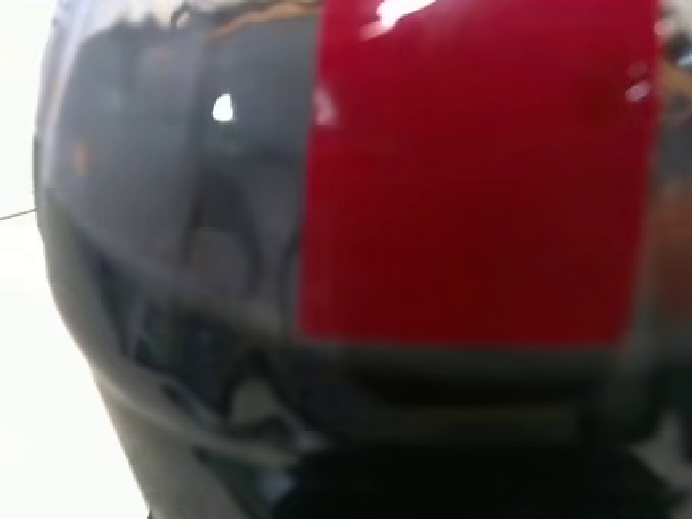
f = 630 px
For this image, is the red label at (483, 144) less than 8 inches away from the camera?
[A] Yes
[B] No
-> [A] Yes
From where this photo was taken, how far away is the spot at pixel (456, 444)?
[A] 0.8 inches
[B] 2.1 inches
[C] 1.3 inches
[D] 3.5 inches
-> [D] 3.5 inches
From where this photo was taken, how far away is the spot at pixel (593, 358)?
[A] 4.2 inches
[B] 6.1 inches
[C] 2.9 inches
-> [A] 4.2 inches
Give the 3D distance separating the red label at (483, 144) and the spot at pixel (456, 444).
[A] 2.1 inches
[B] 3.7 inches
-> [A] 2.1 inches
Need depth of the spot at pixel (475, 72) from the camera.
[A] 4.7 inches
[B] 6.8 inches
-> [A] 4.7 inches
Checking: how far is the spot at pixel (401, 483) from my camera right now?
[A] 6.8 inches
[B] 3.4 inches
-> [B] 3.4 inches
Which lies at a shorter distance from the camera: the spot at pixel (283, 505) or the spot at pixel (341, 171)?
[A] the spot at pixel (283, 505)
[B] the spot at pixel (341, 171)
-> [A] the spot at pixel (283, 505)
